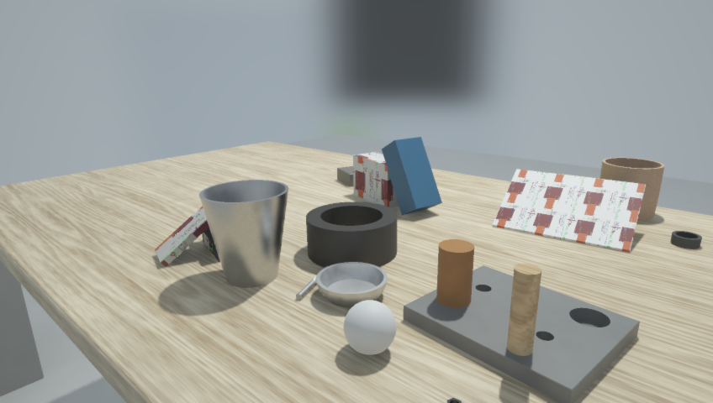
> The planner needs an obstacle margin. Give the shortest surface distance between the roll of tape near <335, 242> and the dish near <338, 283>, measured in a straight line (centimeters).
approximately 1.9 centimeters
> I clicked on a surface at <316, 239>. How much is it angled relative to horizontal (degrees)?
approximately 90°
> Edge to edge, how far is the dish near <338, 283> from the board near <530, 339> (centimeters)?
approximately 3.3 centimeters
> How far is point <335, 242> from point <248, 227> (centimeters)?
approximately 10.5 centimeters
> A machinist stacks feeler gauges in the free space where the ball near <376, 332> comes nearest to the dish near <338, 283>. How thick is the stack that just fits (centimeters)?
approximately 3.9 centimeters
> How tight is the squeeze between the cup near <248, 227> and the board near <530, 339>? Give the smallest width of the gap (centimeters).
approximately 15.2 centimeters
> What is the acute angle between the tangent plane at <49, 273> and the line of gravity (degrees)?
approximately 90°
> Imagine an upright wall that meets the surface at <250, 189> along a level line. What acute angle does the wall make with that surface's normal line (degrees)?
approximately 80°
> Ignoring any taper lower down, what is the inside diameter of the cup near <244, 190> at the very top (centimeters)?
approximately 8.5 centimeters
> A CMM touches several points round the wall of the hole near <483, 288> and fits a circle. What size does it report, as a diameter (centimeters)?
approximately 1.5 centimeters
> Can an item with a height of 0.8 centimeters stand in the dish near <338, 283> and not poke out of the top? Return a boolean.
true
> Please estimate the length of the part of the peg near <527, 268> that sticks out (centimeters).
approximately 6.7 centimeters
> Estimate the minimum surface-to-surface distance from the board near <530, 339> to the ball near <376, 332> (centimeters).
approximately 3.4 centimeters
